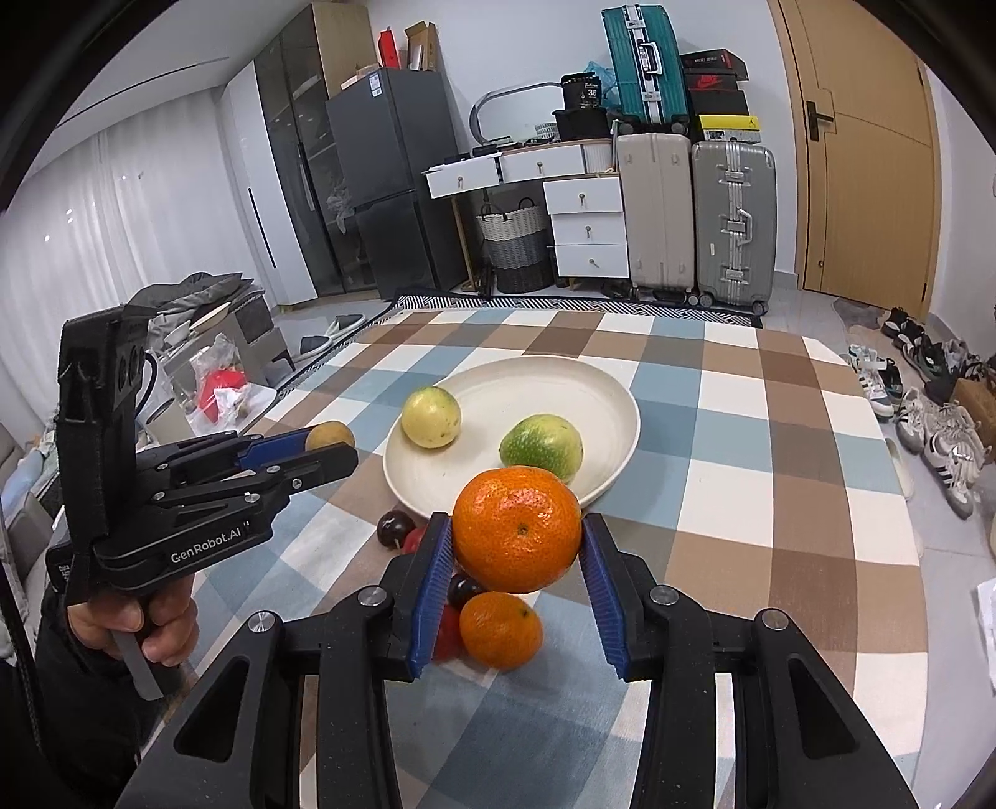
- Report the depth value at the white plate seen at (x=496, y=394).
- Around 354 mm.
- Would you mind estimating how wide the yellow-green fruit seen at (x=430, y=414) is?
- Around 48 mm.
- will need to grip the orange seen at (x=516, y=521), how wide is it
- Around 38 mm.
- Need depth of the yellow-green fruit seen at (x=430, y=414) from the camera.
- Around 286 mm.
